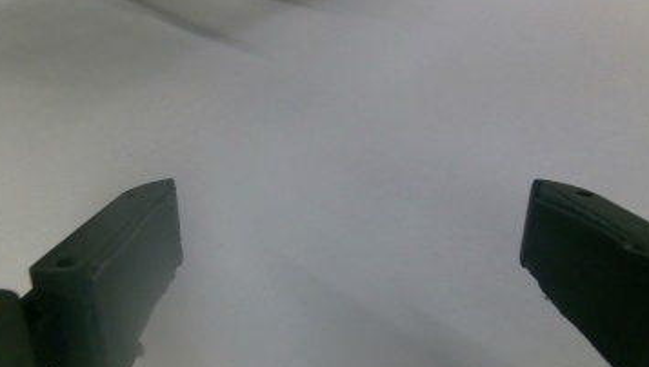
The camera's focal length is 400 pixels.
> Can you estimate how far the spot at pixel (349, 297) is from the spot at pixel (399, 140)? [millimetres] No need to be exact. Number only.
84
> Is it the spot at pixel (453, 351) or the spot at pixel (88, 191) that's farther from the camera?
spot at pixel (88, 191)
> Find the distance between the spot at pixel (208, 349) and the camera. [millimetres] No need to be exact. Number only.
138
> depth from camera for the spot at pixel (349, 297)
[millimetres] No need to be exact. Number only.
146
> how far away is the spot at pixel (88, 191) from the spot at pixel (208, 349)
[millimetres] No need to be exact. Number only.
109
